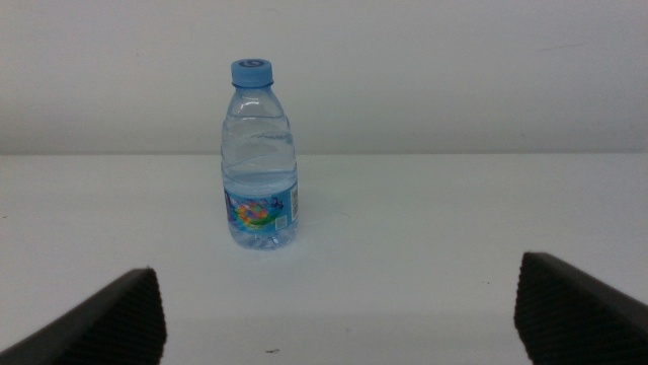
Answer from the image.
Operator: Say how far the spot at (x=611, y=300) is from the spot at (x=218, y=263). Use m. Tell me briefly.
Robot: Roughly 0.352 metres.
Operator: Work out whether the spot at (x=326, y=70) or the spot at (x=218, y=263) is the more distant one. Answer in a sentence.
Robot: The spot at (x=326, y=70), it's more distant.
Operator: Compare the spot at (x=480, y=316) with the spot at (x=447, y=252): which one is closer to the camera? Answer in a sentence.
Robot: That's the spot at (x=480, y=316).
